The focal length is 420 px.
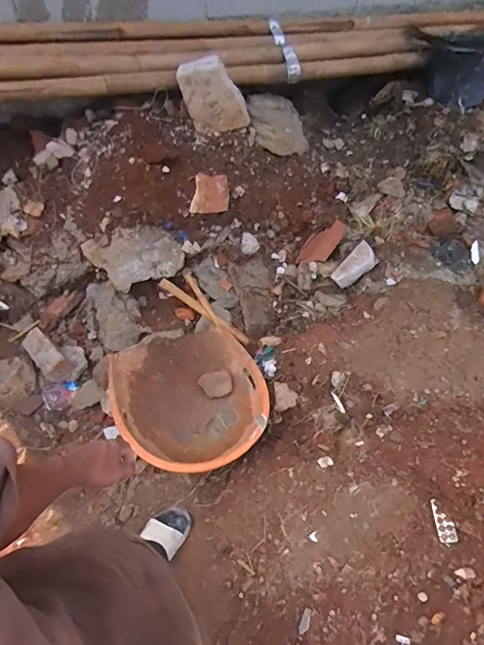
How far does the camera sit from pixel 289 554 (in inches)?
43.03

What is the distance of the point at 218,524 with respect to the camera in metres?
1.16

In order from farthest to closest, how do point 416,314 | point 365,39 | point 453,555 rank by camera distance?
point 365,39
point 416,314
point 453,555

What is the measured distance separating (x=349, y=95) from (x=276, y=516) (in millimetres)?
1588

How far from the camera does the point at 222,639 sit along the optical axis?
1.05 meters

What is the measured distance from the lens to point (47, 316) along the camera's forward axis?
4.784 ft

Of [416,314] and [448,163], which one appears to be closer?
[416,314]

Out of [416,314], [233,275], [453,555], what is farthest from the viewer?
[233,275]

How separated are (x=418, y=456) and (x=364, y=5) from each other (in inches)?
63.91

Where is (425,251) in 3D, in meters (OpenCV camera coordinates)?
(0.611, -0.236, 1.402)

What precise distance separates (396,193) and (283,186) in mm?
412

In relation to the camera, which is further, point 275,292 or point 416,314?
point 275,292

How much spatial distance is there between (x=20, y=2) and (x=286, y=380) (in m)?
1.35

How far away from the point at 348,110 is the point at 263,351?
1.10 meters

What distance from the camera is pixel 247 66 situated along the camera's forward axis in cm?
139.4

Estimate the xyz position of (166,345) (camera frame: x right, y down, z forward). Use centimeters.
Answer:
(-23.3, 7.1, 129.9)

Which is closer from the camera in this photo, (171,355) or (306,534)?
(306,534)

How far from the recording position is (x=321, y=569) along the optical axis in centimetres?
106.2

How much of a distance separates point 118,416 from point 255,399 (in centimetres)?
39.6

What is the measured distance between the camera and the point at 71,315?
4.735 ft

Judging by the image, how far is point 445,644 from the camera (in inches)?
34.50

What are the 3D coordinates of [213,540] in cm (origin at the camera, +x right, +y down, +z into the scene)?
(-7.7, 59.2, 114.1)

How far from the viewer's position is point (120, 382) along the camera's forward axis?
48.08 inches
